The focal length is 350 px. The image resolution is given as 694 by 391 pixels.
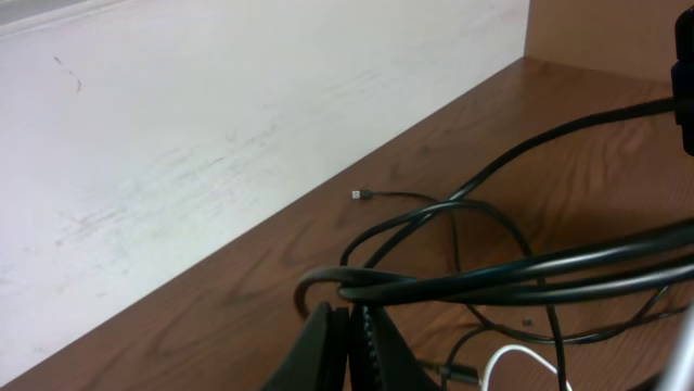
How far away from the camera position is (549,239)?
476mm

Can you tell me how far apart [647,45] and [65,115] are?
38.51 inches

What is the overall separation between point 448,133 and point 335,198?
276 mm

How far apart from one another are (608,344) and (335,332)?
0.413m

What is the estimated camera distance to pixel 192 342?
1.465ft

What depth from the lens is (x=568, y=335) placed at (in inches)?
14.88

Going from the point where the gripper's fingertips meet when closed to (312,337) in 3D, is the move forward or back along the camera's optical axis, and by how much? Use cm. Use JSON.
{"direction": "back", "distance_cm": 2.3}

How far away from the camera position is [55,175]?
38.6 cm

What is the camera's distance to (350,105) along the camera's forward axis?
615 millimetres

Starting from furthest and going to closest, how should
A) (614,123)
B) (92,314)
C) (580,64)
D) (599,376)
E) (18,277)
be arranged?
(580,64)
(614,123)
(92,314)
(18,277)
(599,376)

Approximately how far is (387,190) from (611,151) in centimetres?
38.0

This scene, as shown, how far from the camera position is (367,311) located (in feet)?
0.280

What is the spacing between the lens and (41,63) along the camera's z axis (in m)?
0.341

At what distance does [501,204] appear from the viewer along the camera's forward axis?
538 millimetres

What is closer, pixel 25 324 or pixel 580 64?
pixel 25 324

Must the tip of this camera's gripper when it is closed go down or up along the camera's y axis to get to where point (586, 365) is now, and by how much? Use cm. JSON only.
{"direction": "down", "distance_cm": 13.8}

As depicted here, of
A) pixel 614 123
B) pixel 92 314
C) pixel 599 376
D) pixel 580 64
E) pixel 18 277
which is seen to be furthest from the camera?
pixel 580 64

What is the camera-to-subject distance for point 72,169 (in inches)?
15.48

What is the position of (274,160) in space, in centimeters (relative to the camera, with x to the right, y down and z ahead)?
(-11.9, -5.7, 56.1)

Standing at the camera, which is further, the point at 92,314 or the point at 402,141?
the point at 402,141

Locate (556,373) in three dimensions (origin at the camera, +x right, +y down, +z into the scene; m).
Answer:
(0.210, 0.179, 0.353)

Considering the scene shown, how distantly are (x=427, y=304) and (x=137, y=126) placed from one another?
411mm

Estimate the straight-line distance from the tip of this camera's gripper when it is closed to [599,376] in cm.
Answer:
38.0

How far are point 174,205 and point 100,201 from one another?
0.283ft

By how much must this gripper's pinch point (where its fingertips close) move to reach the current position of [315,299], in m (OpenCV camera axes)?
(-0.044, 0.102, 0.368)

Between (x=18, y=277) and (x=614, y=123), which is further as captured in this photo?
(x=614, y=123)

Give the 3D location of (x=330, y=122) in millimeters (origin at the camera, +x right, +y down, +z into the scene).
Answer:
(-33, -125, 600)
